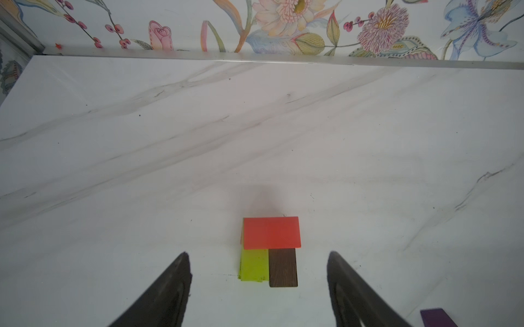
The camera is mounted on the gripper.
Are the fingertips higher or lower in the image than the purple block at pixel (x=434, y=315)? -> higher
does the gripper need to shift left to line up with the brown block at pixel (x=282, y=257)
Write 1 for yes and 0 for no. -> 0
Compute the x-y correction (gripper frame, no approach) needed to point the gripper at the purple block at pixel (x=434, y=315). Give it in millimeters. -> 209 millimeters to the right, 165 millimeters down
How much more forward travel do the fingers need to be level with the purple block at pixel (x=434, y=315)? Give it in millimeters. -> around 53 millimeters
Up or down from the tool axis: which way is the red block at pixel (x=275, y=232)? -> down
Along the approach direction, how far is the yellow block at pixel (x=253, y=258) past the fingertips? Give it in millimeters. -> around 71 millimeters
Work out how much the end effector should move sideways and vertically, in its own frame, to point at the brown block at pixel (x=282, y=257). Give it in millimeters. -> 27 millimeters to the right, 91 millimeters down
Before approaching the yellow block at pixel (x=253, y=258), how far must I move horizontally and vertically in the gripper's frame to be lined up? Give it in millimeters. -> 4 millimeters to the left, 91 millimeters down
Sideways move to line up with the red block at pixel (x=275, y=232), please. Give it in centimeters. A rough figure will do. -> 2 centimeters to the right
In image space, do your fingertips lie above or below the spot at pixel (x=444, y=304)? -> above
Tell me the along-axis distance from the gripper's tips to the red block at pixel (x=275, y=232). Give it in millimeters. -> around 80 millimeters
